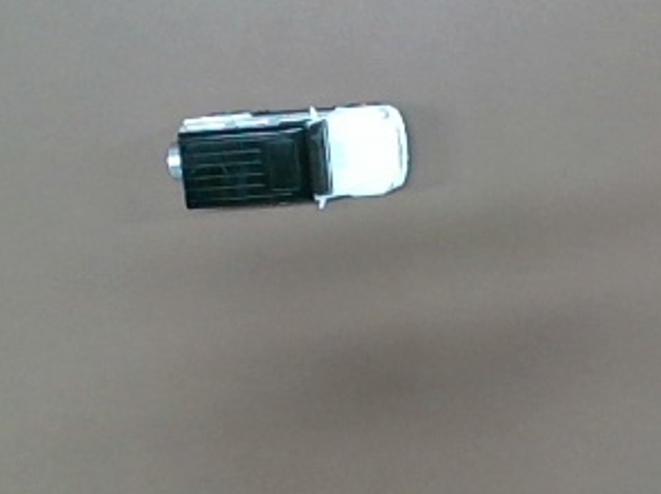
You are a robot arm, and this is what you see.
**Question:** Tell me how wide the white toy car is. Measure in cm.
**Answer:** The white toy car is approximately 4.7 centimeters in width.

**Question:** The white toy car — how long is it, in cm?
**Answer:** The real-world length of the white toy car comes to approximately 13.2 centimeters.

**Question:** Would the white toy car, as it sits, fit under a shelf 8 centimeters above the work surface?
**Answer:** yes

